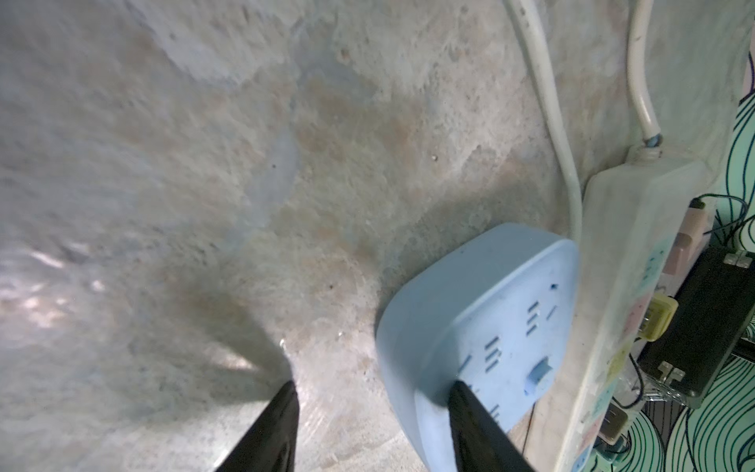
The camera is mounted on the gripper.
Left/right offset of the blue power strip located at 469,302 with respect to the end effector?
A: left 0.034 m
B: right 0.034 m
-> B
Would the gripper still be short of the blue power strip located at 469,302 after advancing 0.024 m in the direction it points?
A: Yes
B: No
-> B
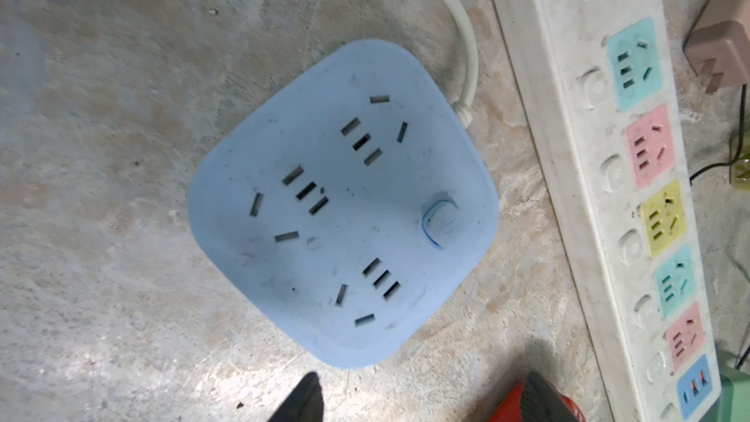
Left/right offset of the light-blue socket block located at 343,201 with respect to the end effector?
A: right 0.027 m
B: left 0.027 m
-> B
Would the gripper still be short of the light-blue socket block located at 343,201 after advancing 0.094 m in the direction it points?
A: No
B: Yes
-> A
